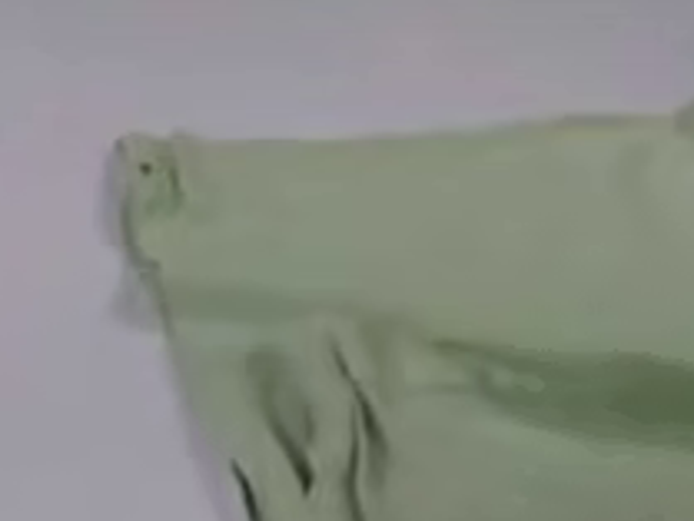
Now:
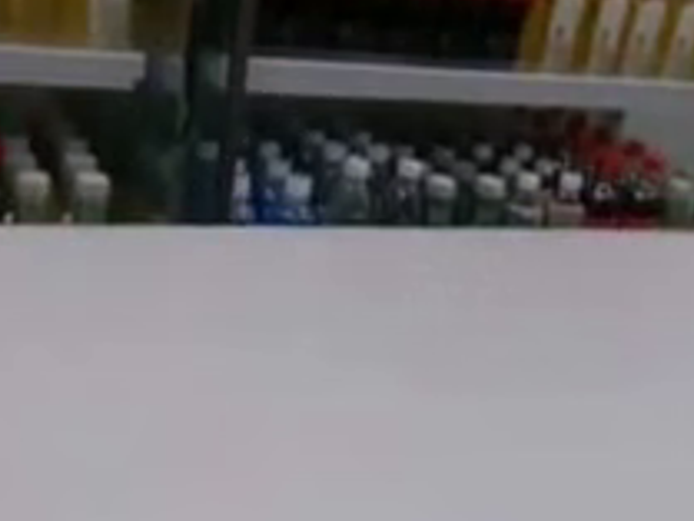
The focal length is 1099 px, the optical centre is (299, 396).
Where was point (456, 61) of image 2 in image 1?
out of view
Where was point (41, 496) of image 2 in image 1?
[86, 160]
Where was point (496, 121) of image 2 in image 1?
out of view
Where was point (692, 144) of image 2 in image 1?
out of view
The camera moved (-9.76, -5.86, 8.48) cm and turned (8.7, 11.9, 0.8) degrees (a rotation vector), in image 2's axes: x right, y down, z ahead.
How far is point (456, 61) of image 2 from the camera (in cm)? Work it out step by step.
Match in image 1: out of view, so can't triangulate
Estimated depth: about 141.6 cm
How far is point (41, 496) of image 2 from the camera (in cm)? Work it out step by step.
Match in image 1: (86, 160)
Lens distortion: small
With the camera's turn undone = (86, 160) rotated by (-8.7, -11.9, -0.8) degrees = (-160, 326)
Shift in x = -160 - 41 = -201 px
Pixels from centre = -160 - 299 = -459 px
Depth = (focal length * move right - pixels from centre * move ahead) / shift = (1099 * (-9.76) - (-459) * 8.48) / (-201) = (-10726.24 - (-3892.32)) / (-201) = -6833.92 / (-201) = 34.0 cm
